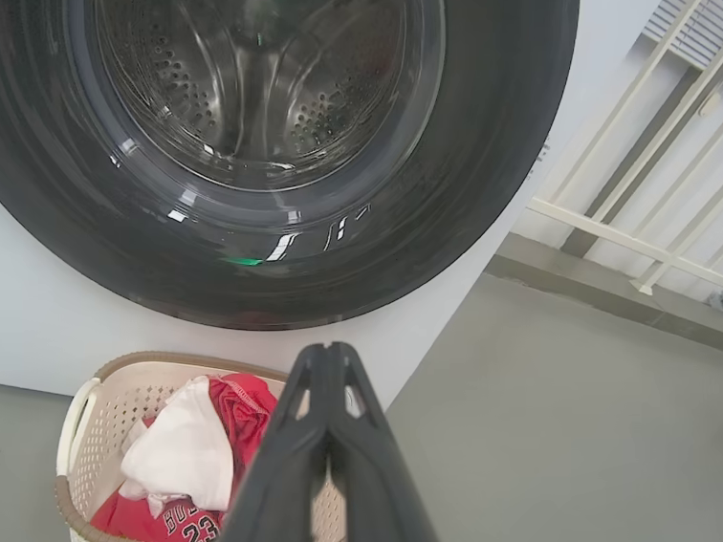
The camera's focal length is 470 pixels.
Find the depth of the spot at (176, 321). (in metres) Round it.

Approx. 0.50 m.

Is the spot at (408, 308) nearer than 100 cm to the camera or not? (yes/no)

Yes.

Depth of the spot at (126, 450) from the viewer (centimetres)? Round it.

Approx. 48 cm.

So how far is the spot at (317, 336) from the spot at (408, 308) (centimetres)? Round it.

Approx. 11 cm.

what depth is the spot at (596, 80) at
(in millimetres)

Approx. 430 mm.

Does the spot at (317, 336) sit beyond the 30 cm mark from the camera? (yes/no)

Yes.

